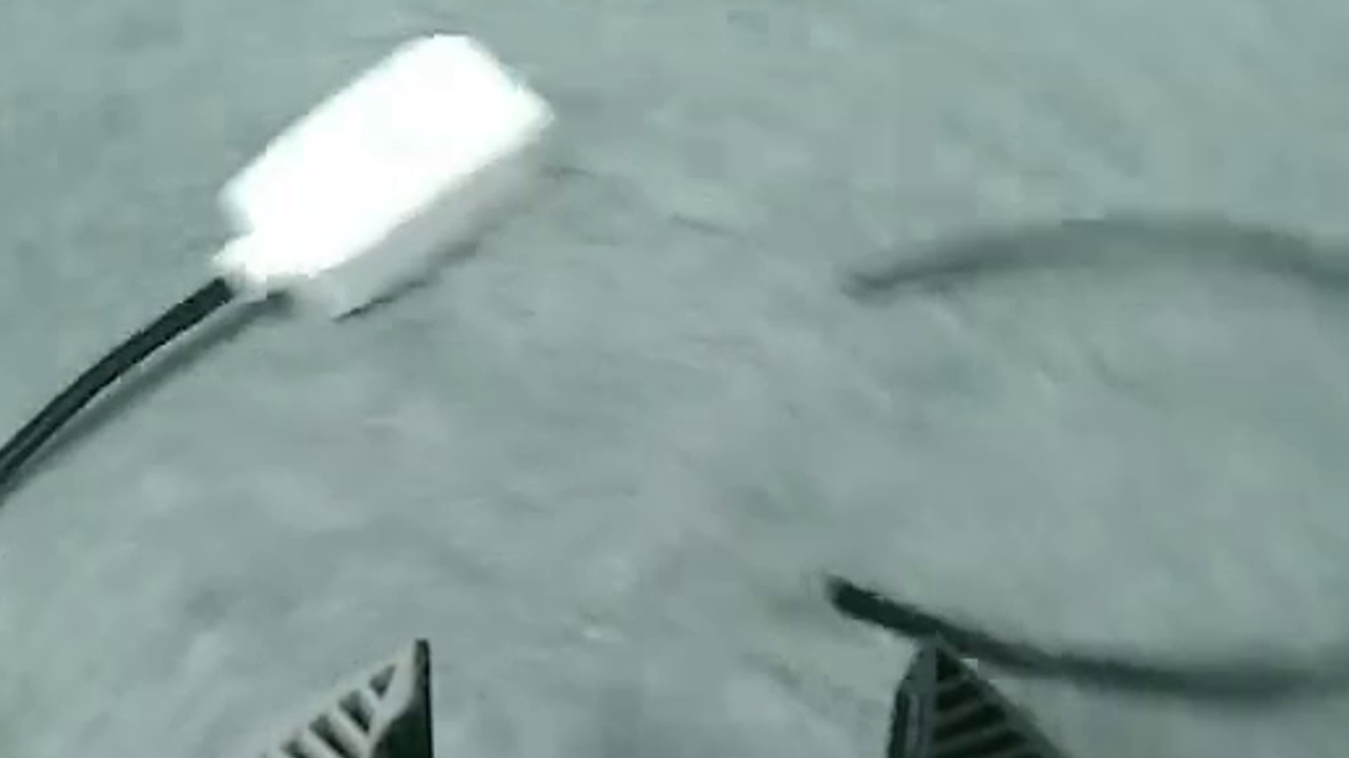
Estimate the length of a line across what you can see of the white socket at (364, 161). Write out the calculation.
Physical size ≈ 3.4 cm
Edge pixels: (322, 103), (436, 260)
Size in pixels = √((436 − 322)² + (260 − 103)²) = 194 px
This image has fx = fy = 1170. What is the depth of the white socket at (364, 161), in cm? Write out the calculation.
Distance from the camera = focal length × physical size / size in pixels = 1170 × 3.4 / 194 = 20.5 cm
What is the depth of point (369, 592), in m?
0.19
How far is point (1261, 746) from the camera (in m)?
0.17
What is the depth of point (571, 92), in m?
0.24
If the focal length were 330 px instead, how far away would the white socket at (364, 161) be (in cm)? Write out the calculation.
Distance from the camera = focal length × physical size / size in pixels = 330 × 3.4 / 194 = 5.8 cm
